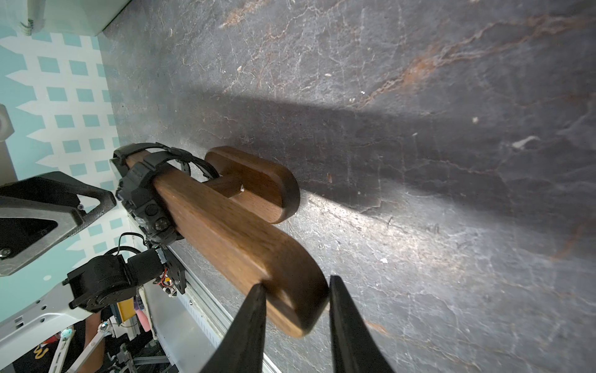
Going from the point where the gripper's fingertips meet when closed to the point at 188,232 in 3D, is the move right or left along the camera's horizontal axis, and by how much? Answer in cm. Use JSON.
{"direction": "left", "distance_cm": 7.3}

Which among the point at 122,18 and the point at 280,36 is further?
the point at 122,18

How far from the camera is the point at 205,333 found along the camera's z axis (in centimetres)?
42.9

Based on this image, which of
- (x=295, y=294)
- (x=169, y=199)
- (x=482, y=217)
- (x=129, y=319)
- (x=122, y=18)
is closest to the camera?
(x=295, y=294)

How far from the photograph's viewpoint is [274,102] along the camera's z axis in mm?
181

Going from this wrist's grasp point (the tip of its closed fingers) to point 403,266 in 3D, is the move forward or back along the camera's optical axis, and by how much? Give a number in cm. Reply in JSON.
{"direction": "forward", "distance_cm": 4.4}

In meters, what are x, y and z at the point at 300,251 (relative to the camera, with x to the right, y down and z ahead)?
(0.003, 0.030, 0.094)

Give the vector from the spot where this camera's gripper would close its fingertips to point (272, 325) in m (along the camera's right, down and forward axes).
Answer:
(-0.026, 0.117, 0.164)

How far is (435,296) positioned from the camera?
0.13 m

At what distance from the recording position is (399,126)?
0.406 feet

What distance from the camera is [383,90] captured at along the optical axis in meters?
0.12

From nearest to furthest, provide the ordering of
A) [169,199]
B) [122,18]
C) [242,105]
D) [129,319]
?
[169,199], [242,105], [122,18], [129,319]

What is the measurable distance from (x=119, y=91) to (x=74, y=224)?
39.8cm

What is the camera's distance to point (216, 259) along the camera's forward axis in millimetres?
124

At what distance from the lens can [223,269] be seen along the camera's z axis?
123 mm

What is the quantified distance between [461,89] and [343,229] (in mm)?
108

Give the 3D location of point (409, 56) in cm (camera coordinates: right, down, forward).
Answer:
(6.4, -6.3, 11.3)

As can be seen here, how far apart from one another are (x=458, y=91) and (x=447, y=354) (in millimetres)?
149

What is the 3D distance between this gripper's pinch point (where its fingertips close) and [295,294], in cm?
1.3

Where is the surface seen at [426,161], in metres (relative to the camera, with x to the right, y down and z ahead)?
(0.076, -0.010, 0.119)

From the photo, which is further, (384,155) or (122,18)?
(122,18)

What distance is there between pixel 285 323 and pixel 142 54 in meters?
0.42

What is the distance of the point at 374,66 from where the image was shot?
0.12 metres

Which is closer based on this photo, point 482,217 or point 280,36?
point 482,217

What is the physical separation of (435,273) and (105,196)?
1.009 ft

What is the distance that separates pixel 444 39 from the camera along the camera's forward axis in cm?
10.3

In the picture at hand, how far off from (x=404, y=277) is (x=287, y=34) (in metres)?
0.18
